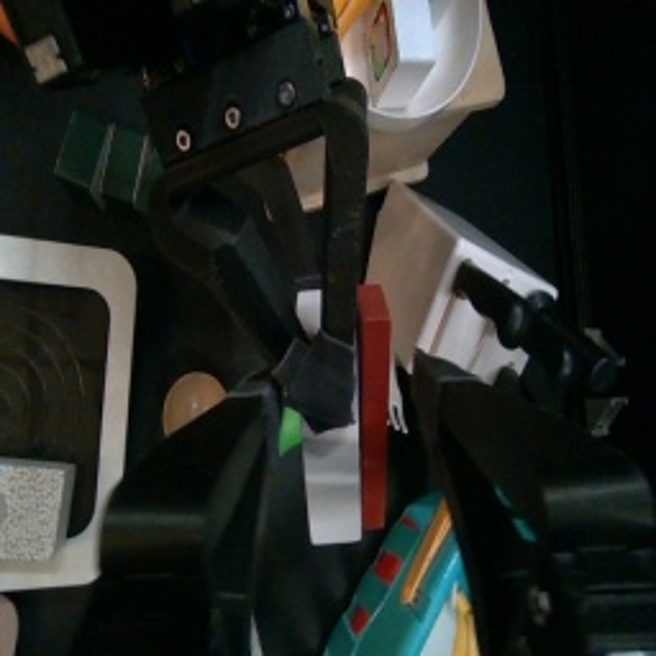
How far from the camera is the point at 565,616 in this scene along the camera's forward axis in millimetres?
66

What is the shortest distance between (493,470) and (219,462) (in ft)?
0.194

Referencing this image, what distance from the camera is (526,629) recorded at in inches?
3.12

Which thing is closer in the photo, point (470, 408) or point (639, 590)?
point (639, 590)

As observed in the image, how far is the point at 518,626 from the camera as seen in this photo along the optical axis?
3.26 inches

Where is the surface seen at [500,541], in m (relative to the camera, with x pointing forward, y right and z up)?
(0.105, 0.045, -0.043)

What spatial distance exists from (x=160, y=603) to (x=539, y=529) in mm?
68

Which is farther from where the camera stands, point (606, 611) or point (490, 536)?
point (490, 536)

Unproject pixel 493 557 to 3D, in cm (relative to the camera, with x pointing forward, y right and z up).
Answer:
(10.3, 4.2, -4.5)

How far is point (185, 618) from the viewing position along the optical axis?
67 millimetres

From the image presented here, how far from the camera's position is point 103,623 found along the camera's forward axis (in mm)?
67

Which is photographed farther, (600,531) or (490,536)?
(490,536)

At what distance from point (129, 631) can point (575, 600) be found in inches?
2.92

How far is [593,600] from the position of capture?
6.6 centimetres

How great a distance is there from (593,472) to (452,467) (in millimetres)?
47

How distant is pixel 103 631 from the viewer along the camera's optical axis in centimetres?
6.6

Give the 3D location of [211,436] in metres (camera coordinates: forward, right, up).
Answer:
(0.094, -0.028, -0.019)

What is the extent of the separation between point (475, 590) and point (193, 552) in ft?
0.239

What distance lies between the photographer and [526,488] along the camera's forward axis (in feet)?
0.247

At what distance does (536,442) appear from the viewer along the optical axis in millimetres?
82
